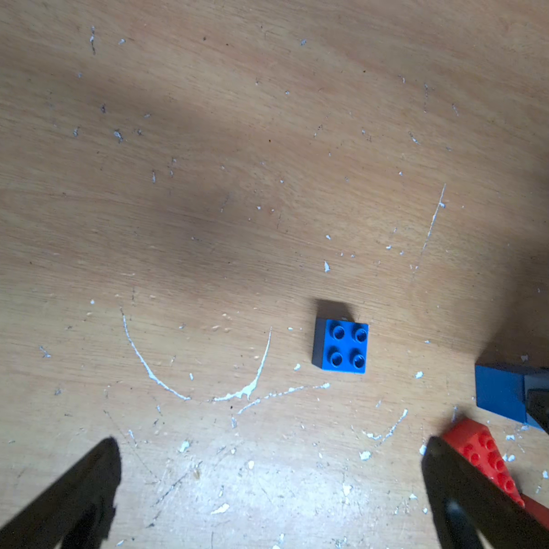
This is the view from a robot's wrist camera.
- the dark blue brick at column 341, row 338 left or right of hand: right
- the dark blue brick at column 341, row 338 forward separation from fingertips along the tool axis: 4.2 inches
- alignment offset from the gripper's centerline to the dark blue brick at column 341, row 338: right: 2.1 inches and down: 1.6 inches
